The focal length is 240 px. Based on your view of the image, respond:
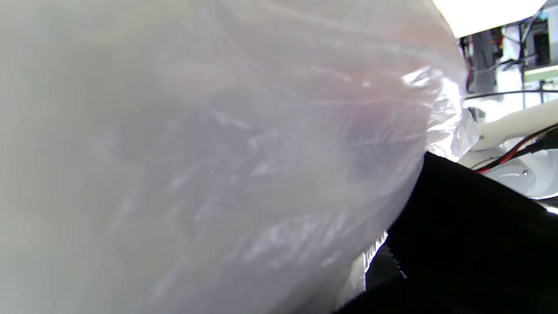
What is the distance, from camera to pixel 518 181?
27.6cm

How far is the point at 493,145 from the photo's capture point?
1.015 feet

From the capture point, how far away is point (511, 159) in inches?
11.07

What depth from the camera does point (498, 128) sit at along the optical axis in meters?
0.313
